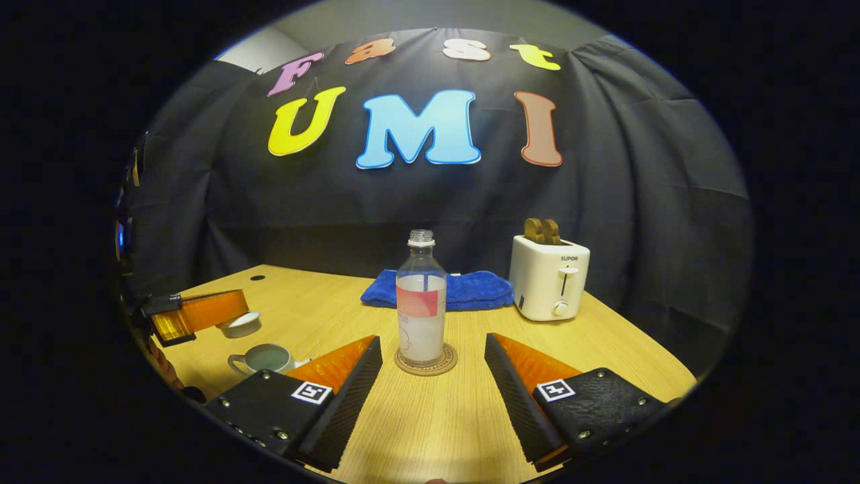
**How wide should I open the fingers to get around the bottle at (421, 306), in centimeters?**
About 5.2 cm.

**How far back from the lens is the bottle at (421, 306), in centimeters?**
Roughly 21.2 cm.

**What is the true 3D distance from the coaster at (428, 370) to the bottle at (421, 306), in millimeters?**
I get 108 mm.

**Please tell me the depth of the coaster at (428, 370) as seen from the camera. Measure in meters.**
About 0.229 m.

